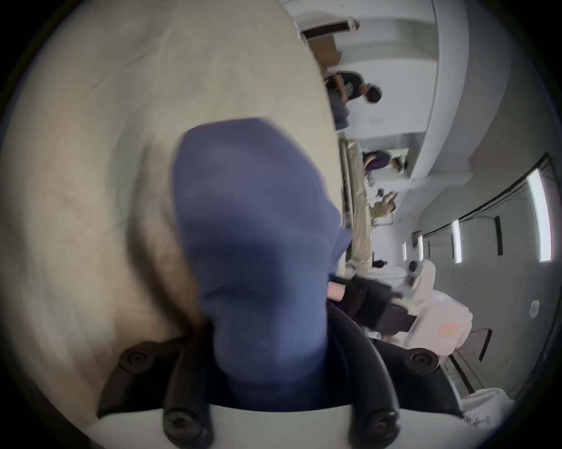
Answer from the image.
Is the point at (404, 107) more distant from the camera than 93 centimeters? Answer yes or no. Yes.
